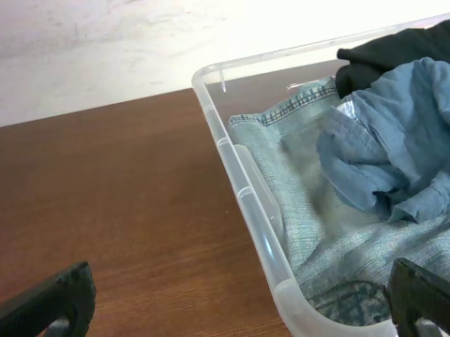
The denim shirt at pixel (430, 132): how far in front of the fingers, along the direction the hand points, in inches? It's 4.6 in.
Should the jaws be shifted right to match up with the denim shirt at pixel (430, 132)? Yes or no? yes
